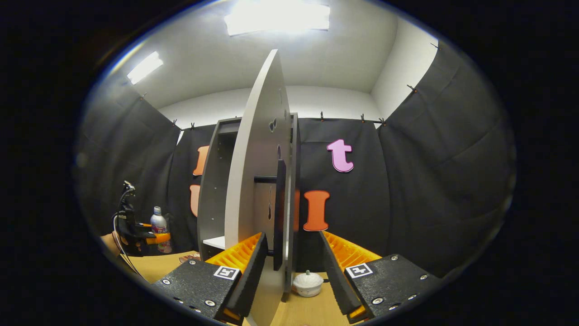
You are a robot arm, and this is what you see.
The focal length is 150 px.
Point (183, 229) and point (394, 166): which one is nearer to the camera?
Point (183, 229)
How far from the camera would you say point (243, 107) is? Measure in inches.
Approximately 71 inches
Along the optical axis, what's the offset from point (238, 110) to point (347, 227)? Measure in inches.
Approximately -38 inches
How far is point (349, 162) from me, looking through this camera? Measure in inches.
Approximately 39 inches
